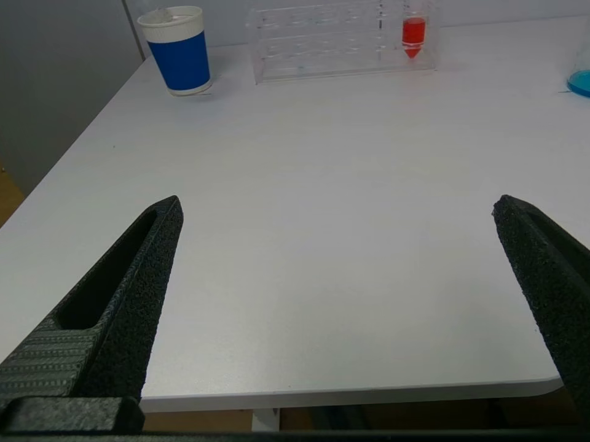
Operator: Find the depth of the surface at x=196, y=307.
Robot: Roughly 266 mm from the viewpoint.
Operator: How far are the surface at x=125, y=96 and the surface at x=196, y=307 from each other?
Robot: Straight line: 414 mm.
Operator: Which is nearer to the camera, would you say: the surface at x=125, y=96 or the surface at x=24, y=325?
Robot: Should be the surface at x=24, y=325.
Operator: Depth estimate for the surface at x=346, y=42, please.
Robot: About 567 mm.
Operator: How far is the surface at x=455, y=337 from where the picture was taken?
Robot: 228 mm.
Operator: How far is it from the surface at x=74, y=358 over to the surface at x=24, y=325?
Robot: My estimate is 252 mm.
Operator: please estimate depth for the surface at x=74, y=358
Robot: The camera is 69 mm from the surface at x=74, y=358.
